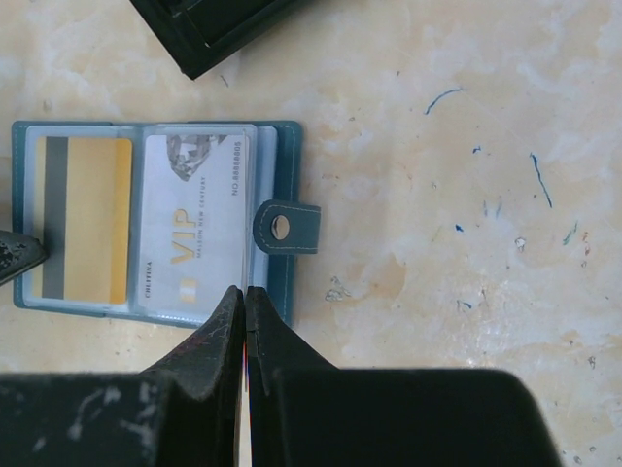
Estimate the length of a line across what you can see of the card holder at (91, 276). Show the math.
Real size ≈ 9.8 cm
Edge pixels: (165, 124), (166, 323)
Apparent size = √((166 − 165)² + (323 − 124)²) = 199 px
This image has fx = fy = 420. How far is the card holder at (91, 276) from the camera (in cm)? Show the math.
Distance = focal length × real size ÷ apparent size = 420 × 9.8 ÷ 199 = 20.7 cm
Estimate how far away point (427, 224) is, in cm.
19.0
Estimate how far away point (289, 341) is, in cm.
9.4
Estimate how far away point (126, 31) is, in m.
0.225
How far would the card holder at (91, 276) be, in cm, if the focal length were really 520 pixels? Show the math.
Distance = focal length × real size ÷ apparent size = 520 × 9.8 ÷ 199 = 25.6 cm
